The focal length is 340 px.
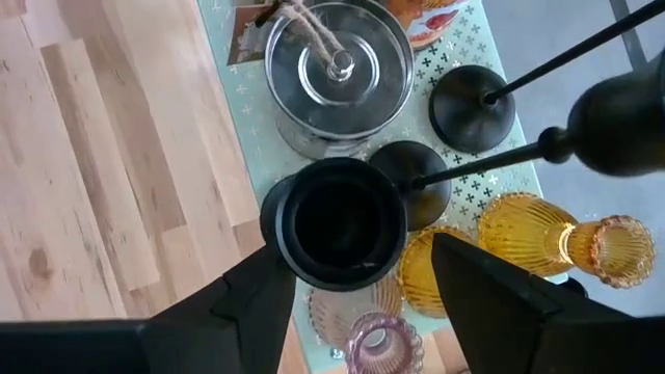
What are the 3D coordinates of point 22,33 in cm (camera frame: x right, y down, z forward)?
(-34.1, -16.4, 36.0)

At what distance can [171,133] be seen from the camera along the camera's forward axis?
1.220 ft

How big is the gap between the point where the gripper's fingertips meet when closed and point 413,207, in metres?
0.14

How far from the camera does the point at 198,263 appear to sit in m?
0.37

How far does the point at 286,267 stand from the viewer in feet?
0.29

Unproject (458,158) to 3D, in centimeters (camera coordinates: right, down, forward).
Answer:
(9.4, -2.2, 26.5)

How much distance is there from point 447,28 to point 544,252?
0.17 meters

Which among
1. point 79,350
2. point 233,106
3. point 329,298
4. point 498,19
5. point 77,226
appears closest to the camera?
point 79,350

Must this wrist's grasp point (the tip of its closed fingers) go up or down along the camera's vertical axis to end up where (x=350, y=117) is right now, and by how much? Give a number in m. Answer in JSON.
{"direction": "up", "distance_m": 0.053}

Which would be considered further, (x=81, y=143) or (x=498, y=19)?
(x=498, y=19)

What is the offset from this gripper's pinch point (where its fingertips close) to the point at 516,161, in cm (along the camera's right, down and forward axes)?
(5.2, -2.7, 0.9)

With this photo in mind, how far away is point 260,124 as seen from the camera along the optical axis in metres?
0.25

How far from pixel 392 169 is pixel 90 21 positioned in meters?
0.38

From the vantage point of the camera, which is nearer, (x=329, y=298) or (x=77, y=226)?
(x=329, y=298)

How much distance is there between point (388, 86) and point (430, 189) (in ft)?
0.32

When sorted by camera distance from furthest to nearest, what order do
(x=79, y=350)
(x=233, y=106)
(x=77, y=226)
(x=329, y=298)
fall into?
(x=77, y=226), (x=233, y=106), (x=329, y=298), (x=79, y=350)

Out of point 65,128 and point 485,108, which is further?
point 65,128

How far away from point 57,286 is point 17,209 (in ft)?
0.30

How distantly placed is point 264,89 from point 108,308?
296 mm

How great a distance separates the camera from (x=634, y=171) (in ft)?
0.24

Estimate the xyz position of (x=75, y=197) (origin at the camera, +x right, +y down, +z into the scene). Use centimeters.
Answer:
(-28.3, 1.2, 35.7)

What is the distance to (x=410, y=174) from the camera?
24.3 cm

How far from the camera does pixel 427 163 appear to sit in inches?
9.73

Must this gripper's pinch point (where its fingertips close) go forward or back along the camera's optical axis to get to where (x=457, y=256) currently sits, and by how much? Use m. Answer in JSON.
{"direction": "back", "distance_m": 0.022}

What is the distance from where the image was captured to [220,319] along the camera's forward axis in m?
0.06

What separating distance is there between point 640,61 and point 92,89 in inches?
73.19

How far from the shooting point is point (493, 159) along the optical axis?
0.437 feet
